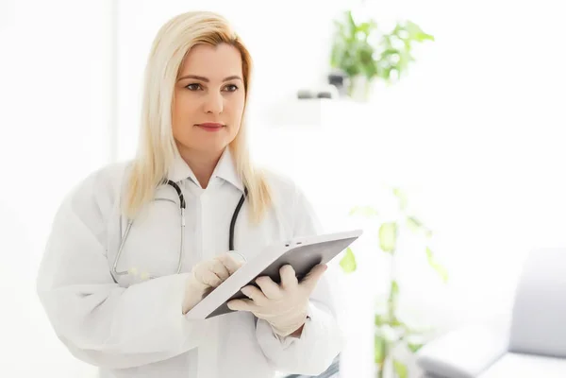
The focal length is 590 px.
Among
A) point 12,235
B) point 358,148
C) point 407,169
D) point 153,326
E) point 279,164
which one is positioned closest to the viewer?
point 153,326

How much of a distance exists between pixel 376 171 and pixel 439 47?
727mm

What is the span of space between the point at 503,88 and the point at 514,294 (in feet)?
3.27

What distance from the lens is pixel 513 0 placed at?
112 inches

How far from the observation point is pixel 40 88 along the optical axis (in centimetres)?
139

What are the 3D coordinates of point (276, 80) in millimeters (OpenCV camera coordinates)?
(-25, -441, 2393)

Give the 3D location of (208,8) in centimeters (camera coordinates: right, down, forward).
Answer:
(-25, -60, 195)

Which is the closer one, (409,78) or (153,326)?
(153,326)

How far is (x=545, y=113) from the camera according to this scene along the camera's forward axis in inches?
110

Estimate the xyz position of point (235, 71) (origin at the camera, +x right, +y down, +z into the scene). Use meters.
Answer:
(-0.09, -0.22, 1.11)

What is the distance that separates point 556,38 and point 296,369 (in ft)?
7.66

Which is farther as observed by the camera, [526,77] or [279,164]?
[526,77]

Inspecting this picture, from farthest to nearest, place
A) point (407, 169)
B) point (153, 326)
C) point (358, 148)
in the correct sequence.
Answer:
point (407, 169) > point (358, 148) > point (153, 326)

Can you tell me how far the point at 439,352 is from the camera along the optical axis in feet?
7.81

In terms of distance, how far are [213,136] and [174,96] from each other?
0.34ft

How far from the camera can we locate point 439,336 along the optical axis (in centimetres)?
303

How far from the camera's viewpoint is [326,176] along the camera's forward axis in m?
2.40

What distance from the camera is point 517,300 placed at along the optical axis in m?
2.62

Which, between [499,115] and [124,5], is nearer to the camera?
[124,5]

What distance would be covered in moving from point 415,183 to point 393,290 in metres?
0.57

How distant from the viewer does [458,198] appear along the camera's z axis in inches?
117

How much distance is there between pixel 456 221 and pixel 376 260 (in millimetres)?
460

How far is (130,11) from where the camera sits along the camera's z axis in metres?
1.59
